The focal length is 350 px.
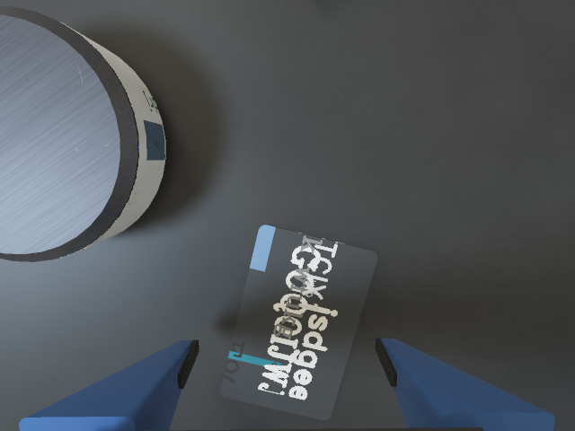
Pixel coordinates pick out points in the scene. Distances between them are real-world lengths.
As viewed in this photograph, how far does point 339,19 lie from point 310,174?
63mm

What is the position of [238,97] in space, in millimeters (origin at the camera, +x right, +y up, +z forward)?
(-20, 49, 145)

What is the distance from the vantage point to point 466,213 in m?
0.151

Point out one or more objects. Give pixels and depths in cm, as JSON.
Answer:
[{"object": "can", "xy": [70, 140], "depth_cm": 11.4}, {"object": "card", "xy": [296, 321], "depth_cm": 15.9}]

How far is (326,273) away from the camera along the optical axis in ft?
0.509

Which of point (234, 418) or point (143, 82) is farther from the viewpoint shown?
point (234, 418)

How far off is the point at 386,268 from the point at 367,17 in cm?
10.4

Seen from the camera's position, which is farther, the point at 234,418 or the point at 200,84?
the point at 234,418

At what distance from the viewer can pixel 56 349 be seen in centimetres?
16.4

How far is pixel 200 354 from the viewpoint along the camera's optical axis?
163 millimetres

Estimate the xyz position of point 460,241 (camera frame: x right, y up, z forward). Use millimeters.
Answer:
(76, -11, 153)

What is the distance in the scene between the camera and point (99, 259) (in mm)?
157

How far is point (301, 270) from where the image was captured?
155 mm

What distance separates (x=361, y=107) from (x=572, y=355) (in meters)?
0.149

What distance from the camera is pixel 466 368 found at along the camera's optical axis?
0.532ft

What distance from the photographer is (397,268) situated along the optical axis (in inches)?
6.11

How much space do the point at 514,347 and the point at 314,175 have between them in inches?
4.78

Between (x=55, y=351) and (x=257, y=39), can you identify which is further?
(x=55, y=351)
